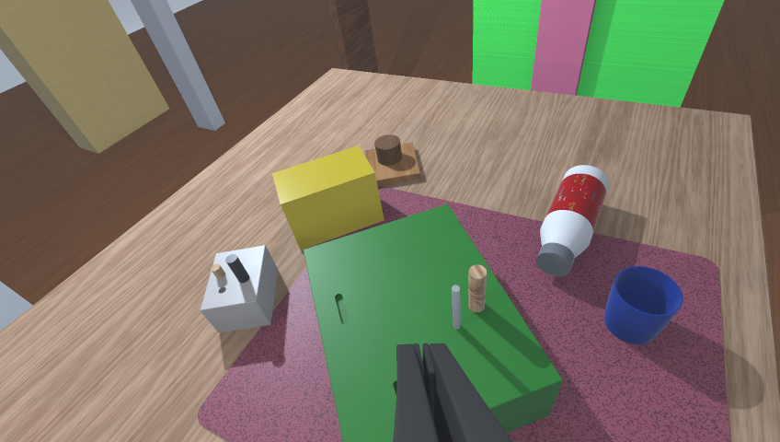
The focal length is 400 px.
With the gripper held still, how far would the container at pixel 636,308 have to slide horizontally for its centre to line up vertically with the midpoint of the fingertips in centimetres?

About 21 centimeters

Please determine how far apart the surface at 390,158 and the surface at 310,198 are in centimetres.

About 14 centimeters

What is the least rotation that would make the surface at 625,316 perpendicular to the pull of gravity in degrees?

About 87 degrees

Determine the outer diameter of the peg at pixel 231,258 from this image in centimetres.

About 1 centimeter

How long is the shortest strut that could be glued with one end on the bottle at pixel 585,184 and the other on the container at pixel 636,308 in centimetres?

About 4 centimeters

